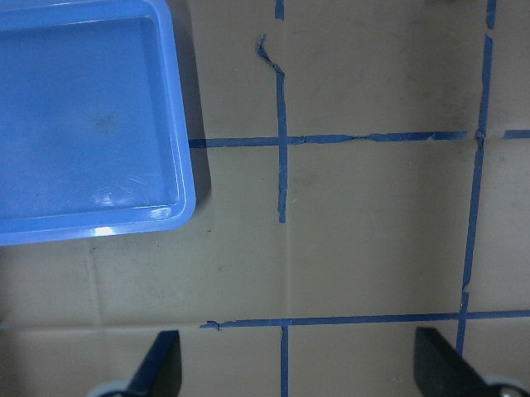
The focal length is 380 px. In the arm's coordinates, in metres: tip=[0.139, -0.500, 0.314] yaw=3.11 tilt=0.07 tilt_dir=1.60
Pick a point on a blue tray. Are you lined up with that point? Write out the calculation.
Blue tray: pixel (96, 165)
Where the gripper would land: (276, 203)
Gap right in the picture ≈ -0.216 m
Gap up in the picture ≈ 0.051 m
Picture right, in the arm's axes = (cos(yaw), sin(yaw)) = (cos(3.11), sin(3.11)) = (-1.000, 0.032)
Picture up, in the arm's axes = (-sin(yaw), cos(yaw)) = (-0.032, -1.000)
Move = gap right × picture right + gap up × picture up = -0.216 × (-1.000, 0.032) + 0.051 × (-0.032, -1.000) = (0.214, -0.058) m
Goal = tip + move = (0.139, -0.500) + (0.214, -0.058) = (0.353, -0.558) m
Length of the move = √(0.214² + (-0.058)²) = 0.222 m
Lined up (within 0.02 m)? 0.222 ≥ 0.02, so no
